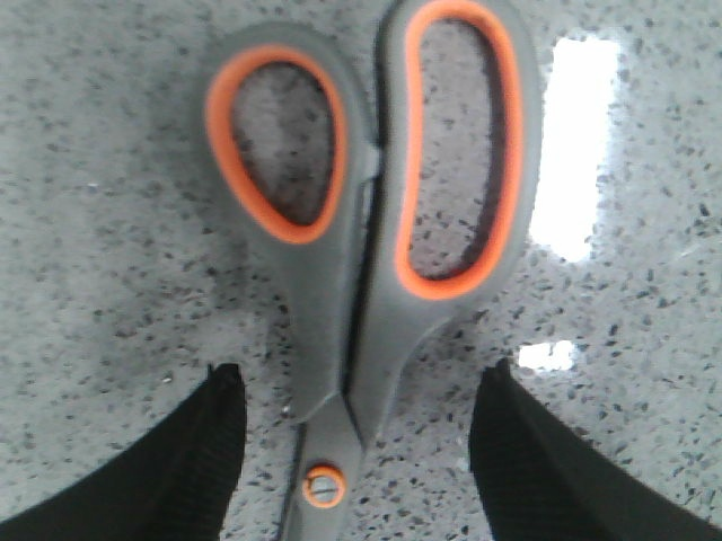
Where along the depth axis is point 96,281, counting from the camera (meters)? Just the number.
0.145

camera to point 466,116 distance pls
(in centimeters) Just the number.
13.1

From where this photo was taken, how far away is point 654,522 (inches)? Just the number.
2.6

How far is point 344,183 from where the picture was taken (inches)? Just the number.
4.9

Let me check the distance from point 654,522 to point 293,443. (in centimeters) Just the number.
10.1

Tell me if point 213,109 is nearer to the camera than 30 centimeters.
Yep

